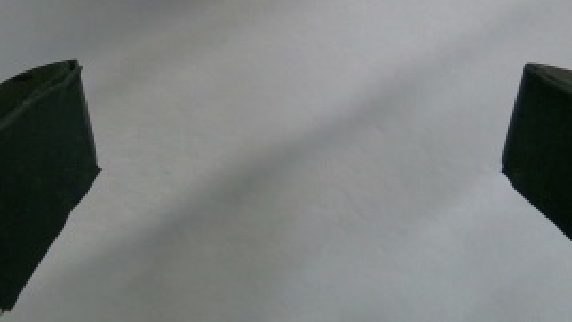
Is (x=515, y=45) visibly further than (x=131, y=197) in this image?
Yes

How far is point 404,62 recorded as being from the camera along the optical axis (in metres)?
0.165

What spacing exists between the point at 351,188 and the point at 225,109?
4.9 centimetres

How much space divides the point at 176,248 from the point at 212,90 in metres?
0.054

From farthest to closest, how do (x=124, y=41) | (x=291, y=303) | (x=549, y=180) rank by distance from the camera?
(x=124, y=41) → (x=291, y=303) → (x=549, y=180)

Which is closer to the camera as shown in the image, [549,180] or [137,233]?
[549,180]

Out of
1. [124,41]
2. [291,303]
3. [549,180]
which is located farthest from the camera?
[124,41]

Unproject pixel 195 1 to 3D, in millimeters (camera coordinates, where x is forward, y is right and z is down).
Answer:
(169, -34, -60)

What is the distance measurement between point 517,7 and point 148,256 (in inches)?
6.28

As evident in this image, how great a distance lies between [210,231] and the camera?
0.143 metres

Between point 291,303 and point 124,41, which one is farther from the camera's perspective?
point 124,41

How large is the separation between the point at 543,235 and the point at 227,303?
3.92 inches

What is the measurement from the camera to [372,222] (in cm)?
14.7

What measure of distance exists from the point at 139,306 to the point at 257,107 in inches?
2.81

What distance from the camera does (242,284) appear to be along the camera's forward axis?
13.9cm

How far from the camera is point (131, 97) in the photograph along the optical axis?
15.5cm

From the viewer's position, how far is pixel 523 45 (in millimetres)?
169

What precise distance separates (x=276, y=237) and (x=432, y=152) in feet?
0.192

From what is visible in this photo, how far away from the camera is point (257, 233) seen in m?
0.144

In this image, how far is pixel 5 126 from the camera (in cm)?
6.7

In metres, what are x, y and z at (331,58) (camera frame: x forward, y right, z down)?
(0.164, 0.016, -0.037)

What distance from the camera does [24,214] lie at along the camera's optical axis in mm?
72

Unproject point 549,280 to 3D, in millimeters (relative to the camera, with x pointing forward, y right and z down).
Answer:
(144, 79, 36)
